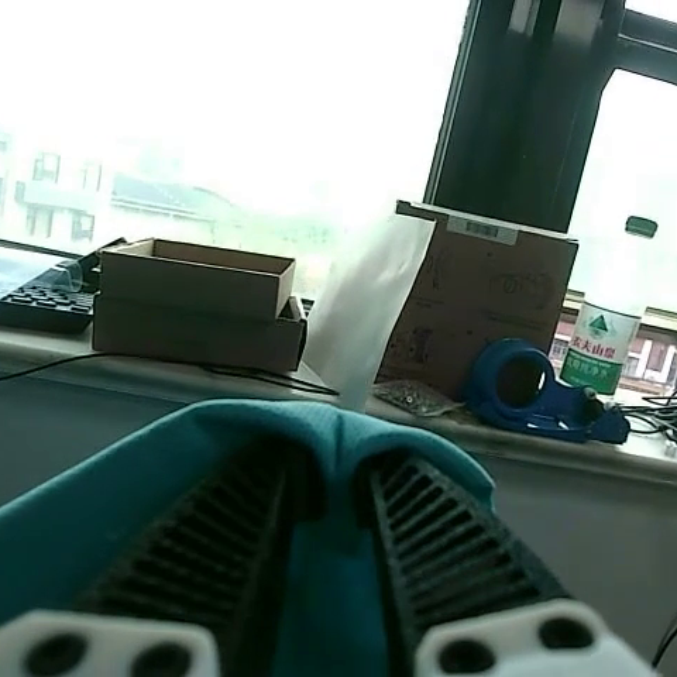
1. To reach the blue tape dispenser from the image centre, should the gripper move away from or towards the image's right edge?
towards
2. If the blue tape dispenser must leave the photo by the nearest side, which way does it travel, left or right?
right
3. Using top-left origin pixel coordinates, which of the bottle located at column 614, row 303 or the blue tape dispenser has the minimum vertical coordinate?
the bottle
